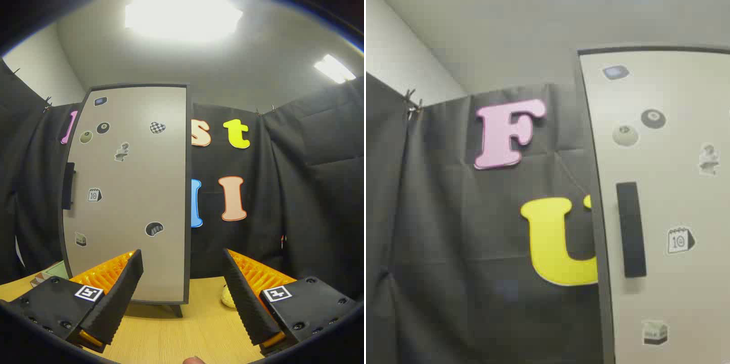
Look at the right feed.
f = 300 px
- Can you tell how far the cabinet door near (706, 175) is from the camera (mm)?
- about 431 mm
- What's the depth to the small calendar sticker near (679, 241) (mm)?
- about 403 mm
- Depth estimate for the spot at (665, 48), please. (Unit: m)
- about 0.562 m
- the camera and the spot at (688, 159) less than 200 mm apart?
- nope
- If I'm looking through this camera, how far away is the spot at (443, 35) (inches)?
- about 86.6 in
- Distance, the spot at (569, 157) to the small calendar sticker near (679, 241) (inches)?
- about 28.9 in
